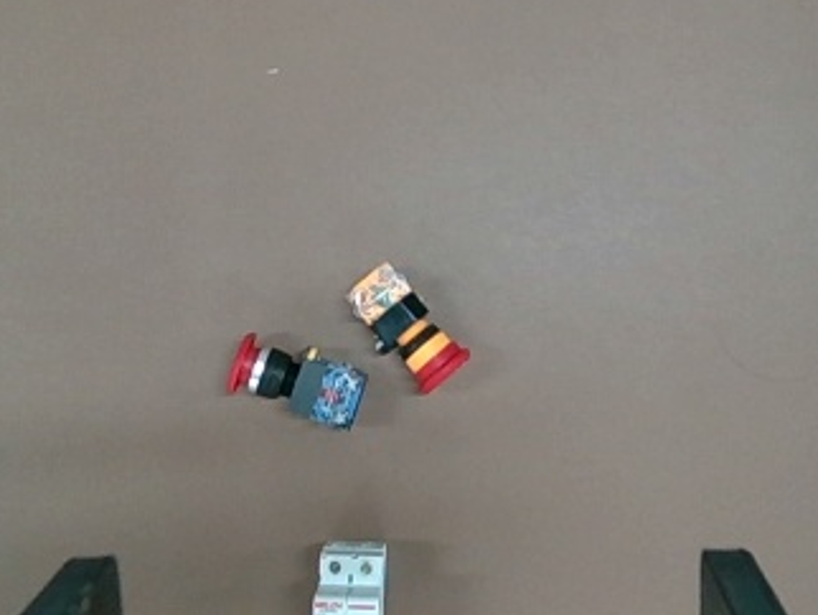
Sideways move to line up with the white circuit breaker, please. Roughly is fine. left 54 mm
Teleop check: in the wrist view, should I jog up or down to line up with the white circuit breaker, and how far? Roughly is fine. down 195 mm
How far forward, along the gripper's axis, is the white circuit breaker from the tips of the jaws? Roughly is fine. 346 mm
